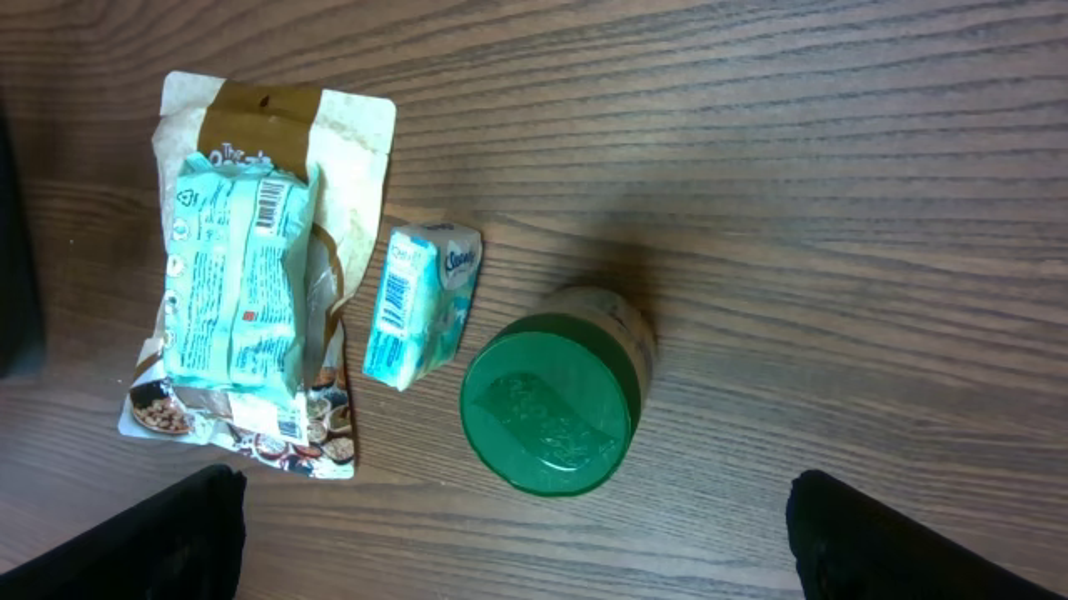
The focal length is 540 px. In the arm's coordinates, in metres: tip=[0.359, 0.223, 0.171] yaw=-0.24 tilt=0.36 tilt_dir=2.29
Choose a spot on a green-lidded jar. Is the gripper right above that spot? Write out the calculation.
Green-lidded jar: at (554, 390)
Where the gripper would land: (639, 291)
Error right in the picture: about -0.019 m
Error up in the picture: about -0.020 m
Picture right, in the arm's axes = (cos(yaw), sin(yaw)) = (cos(-0.24), sin(-0.24)) = (0.971, -0.238)
Picture up, in the arm's axes = (-sin(yaw), cos(yaw)) = (0.238, 0.971)
Move = error right * picture right + error up * picture up = -0.019 * (0.971, -0.238) + (-0.020) * (0.238, 0.971) = (-0.023, -0.015) m
Goal = tip + move = (0.359, 0.223) + (-0.023, -0.015) = (0.336, 0.208) m
Length of the move = sqrt((-0.023)^2 + (-0.015)^2) = 0.027 m
Lined up (within 0.02 m)? 0.027 >= 0.02, so no
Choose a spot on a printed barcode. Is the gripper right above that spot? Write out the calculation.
Printed barcode: at (272, 189)
Where the gripper would land: (639, 291)
Error right in the picture: about -0.183 m
Error up in the picture: about 0.047 m
Picture right, in the arm's axes = (cos(yaw), sin(yaw)) = (cos(-0.24), sin(-0.24)) = (0.971, -0.238)
Picture up, in the arm's axes = (-sin(yaw), cos(yaw)) = (0.238, 0.971)
Move = error right * picture right + error up * picture up = -0.183 * (0.971, -0.238) + 0.047 * (0.238, 0.971) = (-0.167, 0.089) m
Goal = tip + move = (0.359, 0.223) + (-0.167, 0.089) = (0.192, 0.312) m
Length of the move = sqrt((-0.167)^2 + 0.089^2) = 0.189 m
Lined up (within 0.02 m)? 0.189 >= 0.02, so no
